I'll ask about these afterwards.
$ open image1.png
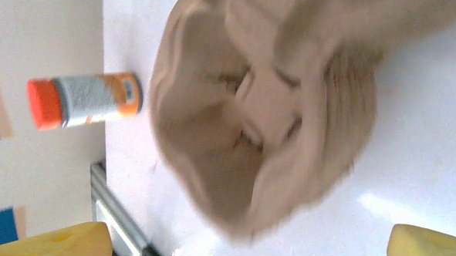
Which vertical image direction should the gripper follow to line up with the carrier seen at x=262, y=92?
up
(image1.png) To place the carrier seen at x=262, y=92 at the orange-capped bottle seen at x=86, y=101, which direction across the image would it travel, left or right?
left
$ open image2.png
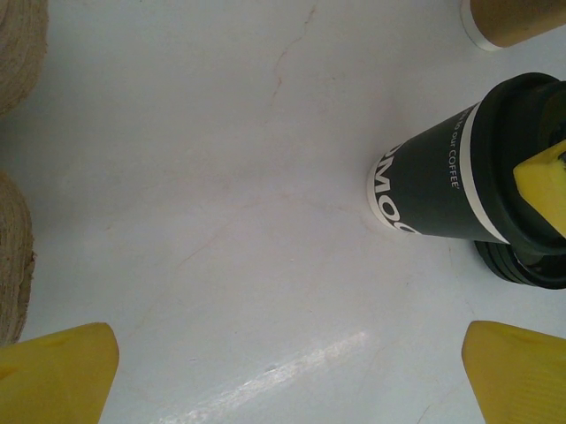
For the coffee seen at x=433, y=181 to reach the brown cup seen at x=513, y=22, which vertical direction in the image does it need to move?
up
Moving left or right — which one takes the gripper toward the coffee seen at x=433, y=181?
right
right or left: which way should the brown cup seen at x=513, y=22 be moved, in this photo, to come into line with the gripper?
left
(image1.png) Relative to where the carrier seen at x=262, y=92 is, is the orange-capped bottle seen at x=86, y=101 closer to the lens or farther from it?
farther
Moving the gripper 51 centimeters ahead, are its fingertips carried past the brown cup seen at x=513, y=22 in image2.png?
yes
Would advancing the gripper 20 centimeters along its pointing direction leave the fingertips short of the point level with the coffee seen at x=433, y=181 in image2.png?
no
